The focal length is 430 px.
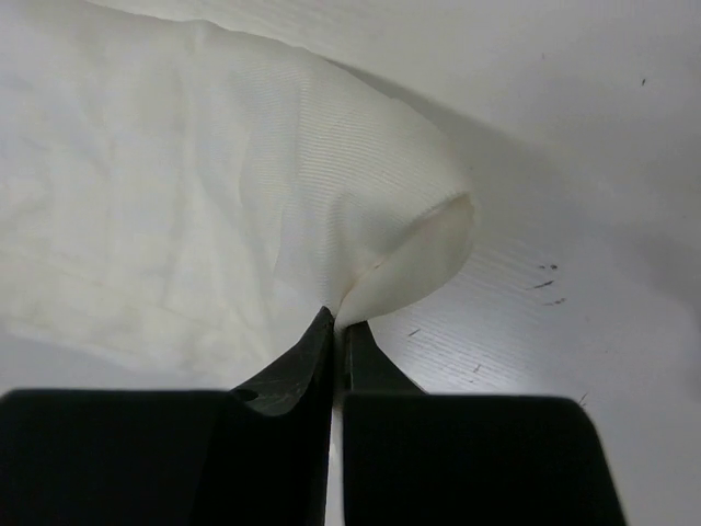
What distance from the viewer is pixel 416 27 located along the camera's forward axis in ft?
0.686

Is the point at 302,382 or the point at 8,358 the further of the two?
the point at 8,358

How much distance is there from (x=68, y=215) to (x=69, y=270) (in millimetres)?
36

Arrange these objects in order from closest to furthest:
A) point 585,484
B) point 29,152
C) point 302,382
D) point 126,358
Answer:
point 585,484
point 302,382
point 29,152
point 126,358

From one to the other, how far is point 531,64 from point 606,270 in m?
0.120

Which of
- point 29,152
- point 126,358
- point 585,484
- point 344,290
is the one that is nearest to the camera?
point 585,484

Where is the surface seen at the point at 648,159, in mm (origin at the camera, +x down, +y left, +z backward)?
(-52, -150, -220)

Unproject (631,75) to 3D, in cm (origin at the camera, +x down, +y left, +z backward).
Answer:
(-9.1, -13.3, -20.8)

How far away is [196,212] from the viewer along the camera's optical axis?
24.6cm

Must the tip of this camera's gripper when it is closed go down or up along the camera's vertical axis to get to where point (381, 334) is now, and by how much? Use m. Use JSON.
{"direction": "down", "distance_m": 0.027}

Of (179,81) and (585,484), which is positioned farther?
(179,81)

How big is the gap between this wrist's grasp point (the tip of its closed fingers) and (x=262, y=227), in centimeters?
10.3

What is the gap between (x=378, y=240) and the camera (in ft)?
0.496

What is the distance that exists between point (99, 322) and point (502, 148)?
267mm

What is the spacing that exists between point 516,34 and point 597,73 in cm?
4.5

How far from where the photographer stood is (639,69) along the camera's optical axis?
8.16 inches

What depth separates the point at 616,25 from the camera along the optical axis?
0.663 feet

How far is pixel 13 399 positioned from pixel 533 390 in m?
0.283

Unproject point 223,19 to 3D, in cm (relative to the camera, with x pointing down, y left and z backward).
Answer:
(-12.1, 6.9, -21.4)

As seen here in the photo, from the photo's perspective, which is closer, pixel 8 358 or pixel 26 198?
pixel 26 198

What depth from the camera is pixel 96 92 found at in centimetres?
22.3

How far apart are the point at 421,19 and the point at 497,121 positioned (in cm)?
6.3

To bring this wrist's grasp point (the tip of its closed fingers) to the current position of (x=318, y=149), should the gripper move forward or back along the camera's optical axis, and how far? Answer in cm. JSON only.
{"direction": "forward", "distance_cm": 4.5}

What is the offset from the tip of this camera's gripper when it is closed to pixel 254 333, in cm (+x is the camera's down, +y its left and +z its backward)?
(2.6, 5.9, -11.5)

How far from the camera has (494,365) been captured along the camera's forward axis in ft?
0.875

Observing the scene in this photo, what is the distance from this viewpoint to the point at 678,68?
0.676 ft

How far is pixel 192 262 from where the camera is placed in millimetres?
256
